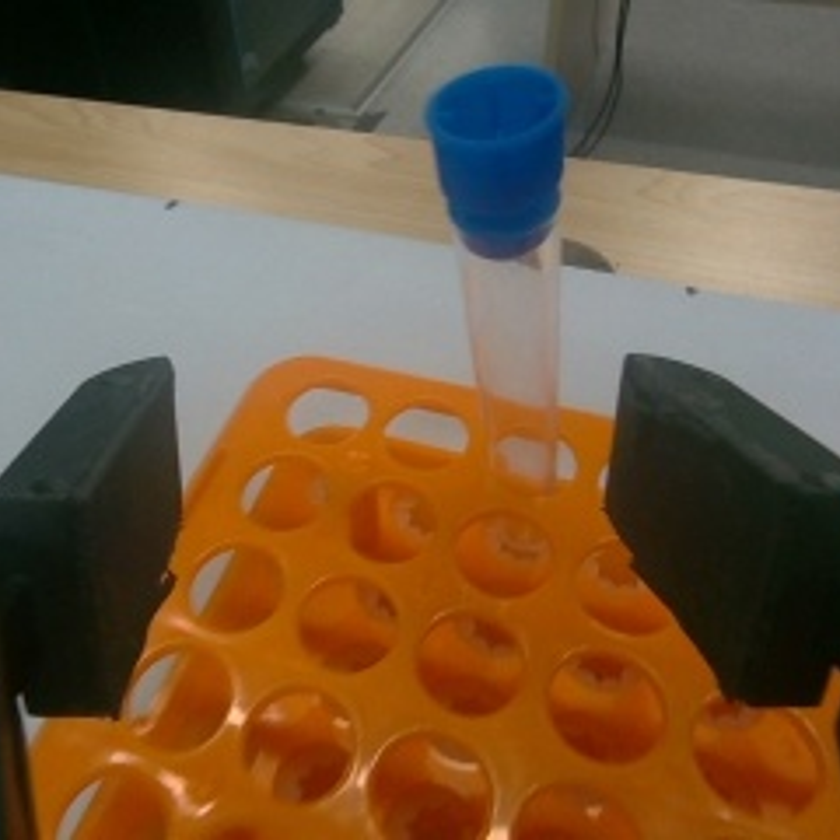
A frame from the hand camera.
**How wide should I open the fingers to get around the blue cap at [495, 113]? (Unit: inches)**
0.6 in.

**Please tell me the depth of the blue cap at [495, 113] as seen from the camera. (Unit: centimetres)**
9.1 cm.

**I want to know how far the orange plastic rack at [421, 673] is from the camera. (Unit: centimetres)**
13.0 cm.

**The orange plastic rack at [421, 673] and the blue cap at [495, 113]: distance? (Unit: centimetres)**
8.9 cm.

